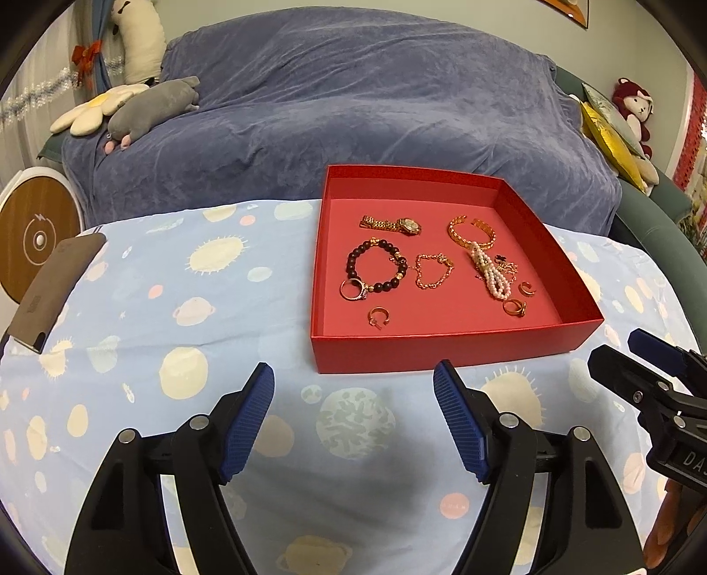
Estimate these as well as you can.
front-most of the point at x=291, y=97, the blue cover seen at x=345, y=111	blue cover seen at x=345, y=111
depth of the point at x=190, y=312 (millimetres)	214
straight-line distance the point at x=412, y=484 to the blue cover seen at x=345, y=111 (millimetres)	839
distance between the gold watch seen at x=391, y=224 and the light blue planet-print cloth seen at x=199, y=336 (millimetres)	229
sensor-to-gold watch seen at x=391, y=224 distance (millimetres)	301
the point at x=482, y=458 → the point at x=291, y=97 length (millimetres)	1109
